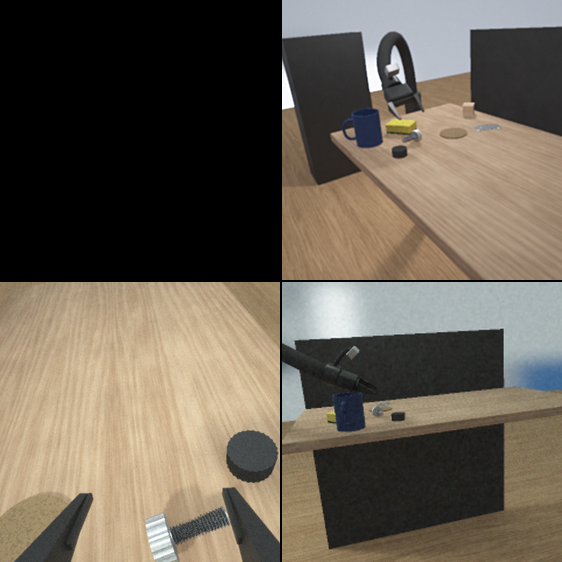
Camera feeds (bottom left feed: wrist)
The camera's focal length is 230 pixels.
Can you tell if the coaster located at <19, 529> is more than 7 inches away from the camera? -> yes
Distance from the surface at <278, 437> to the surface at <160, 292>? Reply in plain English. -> Close to 17.2 inches.
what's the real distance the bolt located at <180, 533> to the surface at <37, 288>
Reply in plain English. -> About 31.3 inches.
